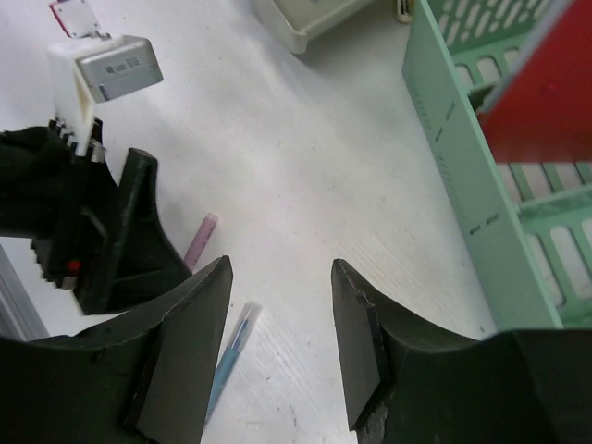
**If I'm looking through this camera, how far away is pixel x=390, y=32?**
Depth: 341 mm.

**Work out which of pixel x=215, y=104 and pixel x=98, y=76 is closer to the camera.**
It's pixel x=98, y=76.

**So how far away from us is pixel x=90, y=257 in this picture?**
I'd say 213 mm.

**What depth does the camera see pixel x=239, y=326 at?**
Roughly 307 mm from the viewpoint.

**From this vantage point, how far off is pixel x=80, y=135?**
The depth is 198 mm.

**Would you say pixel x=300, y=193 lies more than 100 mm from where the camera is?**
Yes

